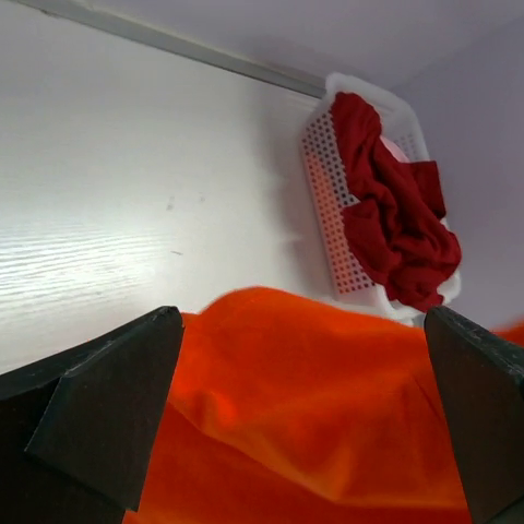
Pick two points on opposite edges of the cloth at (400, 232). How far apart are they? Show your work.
True size ≈ 29.2 cm
Opposite edges: (362, 98), (422, 310)
Apparent size = sqrt((422 - 362)^2 + (310 - 98)^2) = 220 px
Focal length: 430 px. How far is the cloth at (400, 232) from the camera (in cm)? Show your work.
Depth = focal length * true size / apparent size = 430 * 29.2 / 220 = 57.1 cm
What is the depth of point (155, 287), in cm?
42.6
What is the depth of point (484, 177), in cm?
75.9
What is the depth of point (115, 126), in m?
0.43
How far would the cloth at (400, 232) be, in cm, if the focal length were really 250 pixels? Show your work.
Depth = focal length * true size / apparent size = 250 * 29.2 / 220 = 33.2 cm
